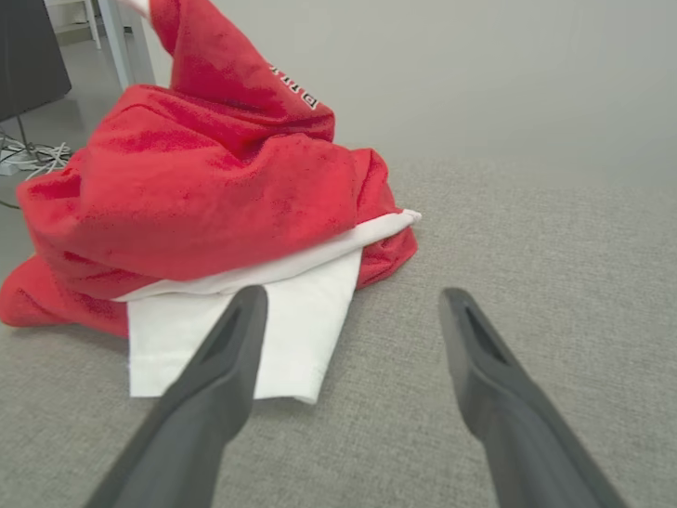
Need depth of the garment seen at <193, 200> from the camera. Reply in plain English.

In this image, the depth of the garment seen at <193, 200> is roughly 185 mm.

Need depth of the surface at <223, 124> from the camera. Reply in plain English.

In this image, the depth of the surface at <223, 124> is roughly 225 mm.

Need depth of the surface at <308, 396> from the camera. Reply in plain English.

In this image, the depth of the surface at <308, 396> is roughly 184 mm.

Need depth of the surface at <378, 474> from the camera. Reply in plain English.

In this image, the depth of the surface at <378, 474> is roughly 171 mm.

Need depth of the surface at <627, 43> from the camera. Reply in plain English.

In this image, the depth of the surface at <627, 43> is roughly 561 mm.

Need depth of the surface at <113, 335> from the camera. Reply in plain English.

In this image, the depth of the surface at <113, 335> is roughly 252 mm.

